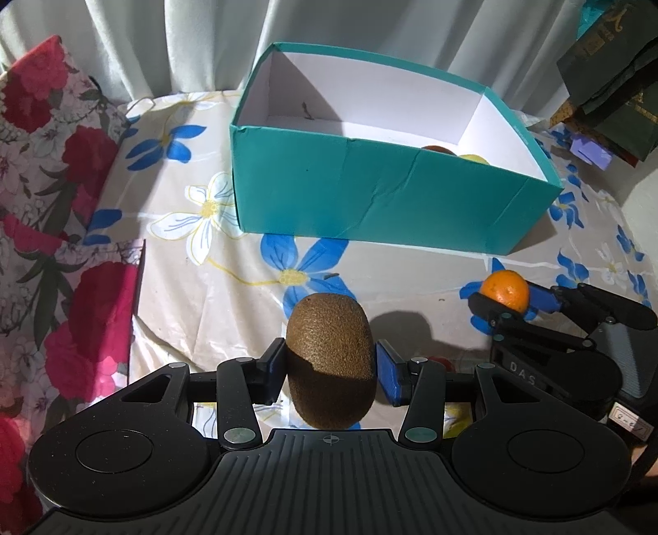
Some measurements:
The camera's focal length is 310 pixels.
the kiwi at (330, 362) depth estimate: 12.3cm.
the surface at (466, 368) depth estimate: 23.0cm.
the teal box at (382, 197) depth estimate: 23.0cm.
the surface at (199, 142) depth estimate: 32.4cm.
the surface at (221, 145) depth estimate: 32.3cm.
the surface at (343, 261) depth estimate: 26.5cm.
